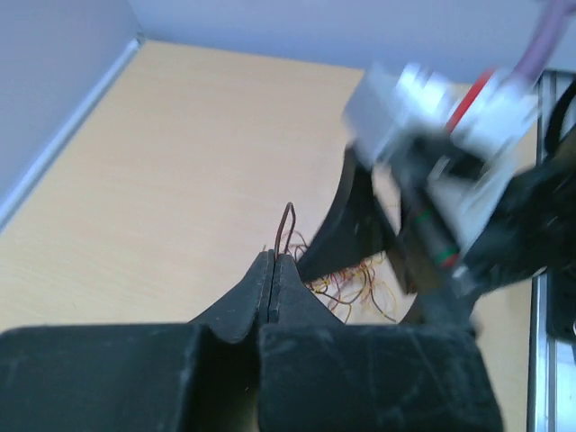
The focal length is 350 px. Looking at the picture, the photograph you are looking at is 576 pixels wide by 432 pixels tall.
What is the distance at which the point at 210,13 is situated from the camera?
2.061 ft

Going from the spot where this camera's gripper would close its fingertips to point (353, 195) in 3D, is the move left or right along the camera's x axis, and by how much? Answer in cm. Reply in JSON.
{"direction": "right", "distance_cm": 4.3}

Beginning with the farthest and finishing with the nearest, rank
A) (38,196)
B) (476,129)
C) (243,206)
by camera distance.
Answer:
(38,196), (243,206), (476,129)

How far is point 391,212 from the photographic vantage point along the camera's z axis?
0.467 metres

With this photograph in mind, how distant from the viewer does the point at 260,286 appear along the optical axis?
10.3cm

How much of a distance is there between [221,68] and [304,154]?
25.1cm

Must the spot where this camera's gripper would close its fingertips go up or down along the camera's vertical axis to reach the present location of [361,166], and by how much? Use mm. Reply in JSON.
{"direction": "up", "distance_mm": 47}

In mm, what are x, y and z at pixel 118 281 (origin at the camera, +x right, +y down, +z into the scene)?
(-225, 79, 457)

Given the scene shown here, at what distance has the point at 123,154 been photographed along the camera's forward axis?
559 millimetres

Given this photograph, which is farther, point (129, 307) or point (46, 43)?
point (46, 43)

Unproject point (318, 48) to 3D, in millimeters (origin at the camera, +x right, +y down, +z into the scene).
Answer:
(49, -304, 617)

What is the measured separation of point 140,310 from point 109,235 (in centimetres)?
12.7

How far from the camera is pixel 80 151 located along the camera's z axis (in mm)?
570

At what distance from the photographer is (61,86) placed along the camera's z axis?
585mm

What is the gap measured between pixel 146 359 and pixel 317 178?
480mm

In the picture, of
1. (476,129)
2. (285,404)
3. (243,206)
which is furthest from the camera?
(243,206)

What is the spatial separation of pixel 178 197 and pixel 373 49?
398 mm

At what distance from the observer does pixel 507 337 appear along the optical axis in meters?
0.382

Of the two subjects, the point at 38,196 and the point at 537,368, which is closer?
the point at 537,368

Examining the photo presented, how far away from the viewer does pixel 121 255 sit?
0.475 metres

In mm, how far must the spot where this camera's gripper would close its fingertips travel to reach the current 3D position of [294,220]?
324

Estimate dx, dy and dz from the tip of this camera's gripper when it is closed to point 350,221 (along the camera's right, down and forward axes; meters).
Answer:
(0.044, -0.016, 0.077)

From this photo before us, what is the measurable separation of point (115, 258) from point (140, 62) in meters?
0.403

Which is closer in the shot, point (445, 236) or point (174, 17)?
point (445, 236)

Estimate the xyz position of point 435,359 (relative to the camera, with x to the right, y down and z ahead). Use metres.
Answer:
(0.013, 0.013, 0.032)

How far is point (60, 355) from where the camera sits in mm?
32

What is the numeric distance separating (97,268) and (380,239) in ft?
1.287
